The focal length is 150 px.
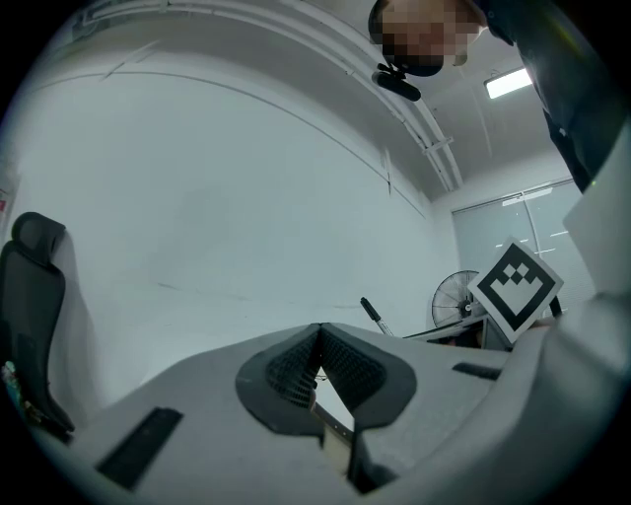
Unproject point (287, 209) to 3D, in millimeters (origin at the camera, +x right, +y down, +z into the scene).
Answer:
(-138, -194, 682)

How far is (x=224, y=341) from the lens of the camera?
445 mm

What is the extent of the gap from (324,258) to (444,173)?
7.588 feet

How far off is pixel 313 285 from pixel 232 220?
0.45 meters

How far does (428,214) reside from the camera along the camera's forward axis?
1.91 metres

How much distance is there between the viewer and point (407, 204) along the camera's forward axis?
148.7 cm

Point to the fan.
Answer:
[454,301]

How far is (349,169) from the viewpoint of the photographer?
39.58 inches

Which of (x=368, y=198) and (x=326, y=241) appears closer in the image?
(x=326, y=241)

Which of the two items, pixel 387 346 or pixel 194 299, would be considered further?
pixel 194 299

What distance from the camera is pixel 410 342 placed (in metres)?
0.07

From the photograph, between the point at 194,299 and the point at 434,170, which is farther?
the point at 434,170

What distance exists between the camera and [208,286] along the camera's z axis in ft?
1.50

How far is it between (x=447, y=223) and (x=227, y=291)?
279.8 cm

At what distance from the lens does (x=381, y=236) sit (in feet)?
3.45

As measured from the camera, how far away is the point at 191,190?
1.525ft

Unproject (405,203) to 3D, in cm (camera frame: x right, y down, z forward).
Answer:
(98.2, -51.9, 146.0)

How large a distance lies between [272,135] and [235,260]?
2.360 ft

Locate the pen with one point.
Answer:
(373, 316)
